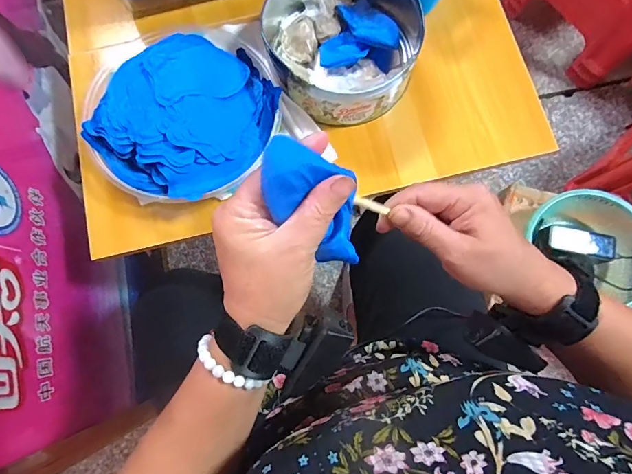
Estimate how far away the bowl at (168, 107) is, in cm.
46.4
